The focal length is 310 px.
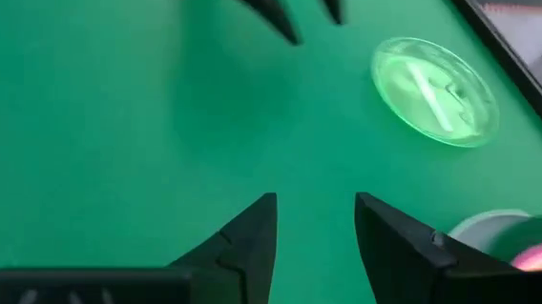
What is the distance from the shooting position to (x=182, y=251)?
0.21m

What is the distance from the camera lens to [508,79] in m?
0.40

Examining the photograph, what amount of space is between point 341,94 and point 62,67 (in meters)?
0.25

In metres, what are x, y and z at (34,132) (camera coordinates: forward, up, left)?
(0.232, 0.014, 0.171)

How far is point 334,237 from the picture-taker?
0.24 metres

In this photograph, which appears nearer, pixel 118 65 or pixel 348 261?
pixel 348 261

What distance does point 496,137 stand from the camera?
336 millimetres

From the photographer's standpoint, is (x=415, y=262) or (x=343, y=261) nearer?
(x=415, y=262)

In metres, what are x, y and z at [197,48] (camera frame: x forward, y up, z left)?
(0.305, 0.101, 0.072)

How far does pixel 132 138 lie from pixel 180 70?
0.08 meters

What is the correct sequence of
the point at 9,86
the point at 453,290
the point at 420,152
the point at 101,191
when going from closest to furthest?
the point at 453,290 < the point at 101,191 < the point at 9,86 < the point at 420,152

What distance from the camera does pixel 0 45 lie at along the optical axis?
260 millimetres

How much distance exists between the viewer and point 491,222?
0.26 m

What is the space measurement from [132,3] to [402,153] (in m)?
0.31

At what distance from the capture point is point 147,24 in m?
0.31

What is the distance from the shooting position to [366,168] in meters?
0.28

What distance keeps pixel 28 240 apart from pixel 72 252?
2.7cm

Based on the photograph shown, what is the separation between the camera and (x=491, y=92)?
373mm

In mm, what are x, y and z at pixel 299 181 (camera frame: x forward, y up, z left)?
(258, -25, -24)

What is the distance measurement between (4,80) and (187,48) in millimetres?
144

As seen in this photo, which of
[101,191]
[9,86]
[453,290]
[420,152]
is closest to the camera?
[453,290]

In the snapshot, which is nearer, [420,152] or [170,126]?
[170,126]

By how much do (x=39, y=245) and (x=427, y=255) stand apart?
0.740 ft
